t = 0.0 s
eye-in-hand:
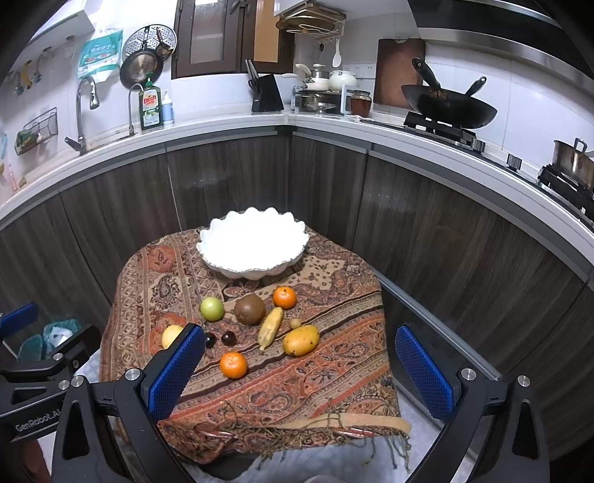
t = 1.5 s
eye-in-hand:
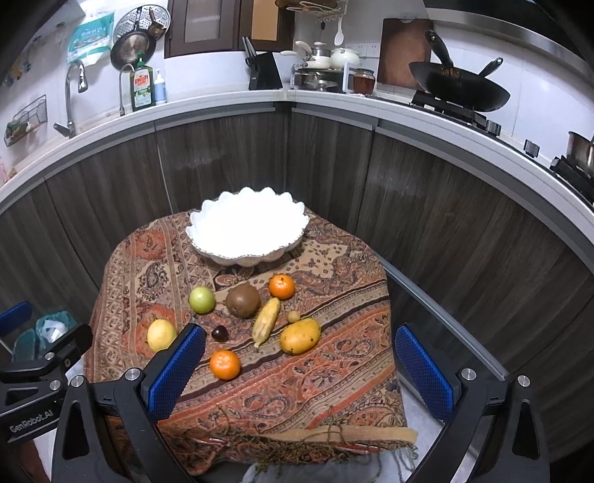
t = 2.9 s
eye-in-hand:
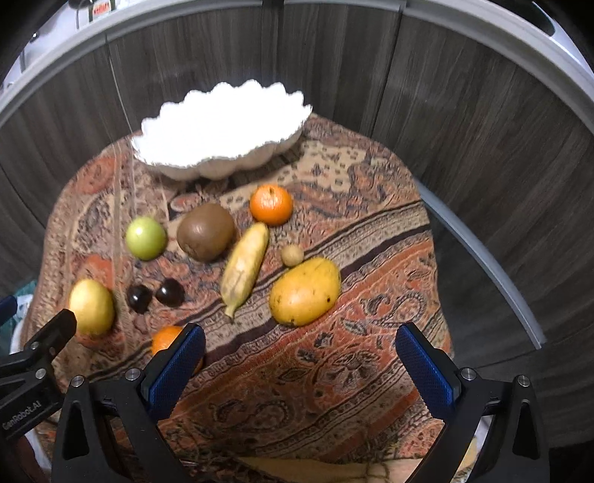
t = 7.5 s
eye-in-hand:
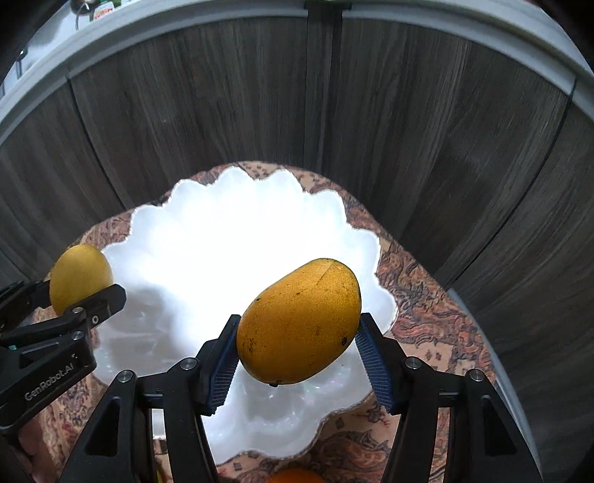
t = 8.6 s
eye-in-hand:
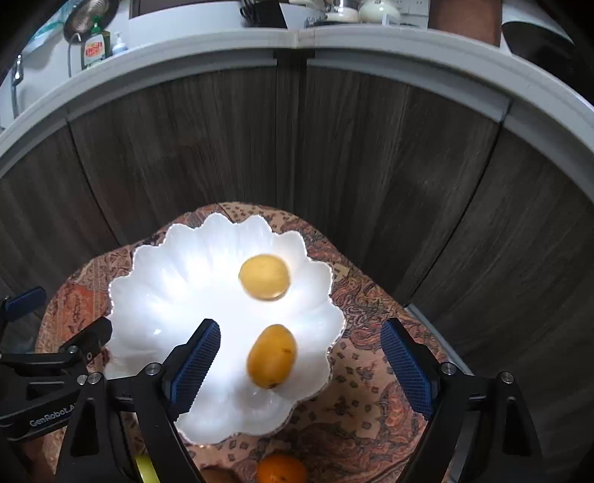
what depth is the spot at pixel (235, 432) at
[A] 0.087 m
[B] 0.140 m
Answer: [B] 0.140 m
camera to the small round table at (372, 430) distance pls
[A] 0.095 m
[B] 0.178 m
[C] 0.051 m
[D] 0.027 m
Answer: [B] 0.178 m
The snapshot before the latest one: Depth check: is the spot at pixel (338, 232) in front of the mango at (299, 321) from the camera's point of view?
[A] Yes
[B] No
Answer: [B] No
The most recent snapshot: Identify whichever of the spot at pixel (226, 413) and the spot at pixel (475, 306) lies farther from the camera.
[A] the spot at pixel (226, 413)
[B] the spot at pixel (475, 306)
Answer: [B] the spot at pixel (475, 306)
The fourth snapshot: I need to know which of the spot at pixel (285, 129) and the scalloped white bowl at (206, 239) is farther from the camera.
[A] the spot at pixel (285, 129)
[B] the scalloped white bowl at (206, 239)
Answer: [A] the spot at pixel (285, 129)
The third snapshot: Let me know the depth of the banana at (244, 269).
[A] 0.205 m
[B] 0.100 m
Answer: [A] 0.205 m
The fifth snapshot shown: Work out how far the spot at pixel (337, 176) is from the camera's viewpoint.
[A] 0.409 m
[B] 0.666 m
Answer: [A] 0.409 m
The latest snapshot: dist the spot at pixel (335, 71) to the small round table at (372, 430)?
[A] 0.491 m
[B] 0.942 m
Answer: [A] 0.491 m
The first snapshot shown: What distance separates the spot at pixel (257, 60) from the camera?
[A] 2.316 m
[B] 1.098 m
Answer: [B] 1.098 m
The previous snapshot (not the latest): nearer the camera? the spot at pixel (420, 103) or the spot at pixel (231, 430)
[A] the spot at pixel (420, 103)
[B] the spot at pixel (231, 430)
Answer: [B] the spot at pixel (231, 430)
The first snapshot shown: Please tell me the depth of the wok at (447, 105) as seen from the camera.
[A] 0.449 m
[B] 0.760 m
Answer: [A] 0.449 m
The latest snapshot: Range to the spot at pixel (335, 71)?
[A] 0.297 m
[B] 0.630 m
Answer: [A] 0.297 m
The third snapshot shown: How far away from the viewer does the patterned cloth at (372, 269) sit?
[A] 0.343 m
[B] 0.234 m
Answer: [B] 0.234 m
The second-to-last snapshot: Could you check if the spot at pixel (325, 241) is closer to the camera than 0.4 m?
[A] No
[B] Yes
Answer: [B] Yes
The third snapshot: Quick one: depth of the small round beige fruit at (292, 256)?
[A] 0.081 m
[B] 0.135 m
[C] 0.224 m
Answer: [C] 0.224 m
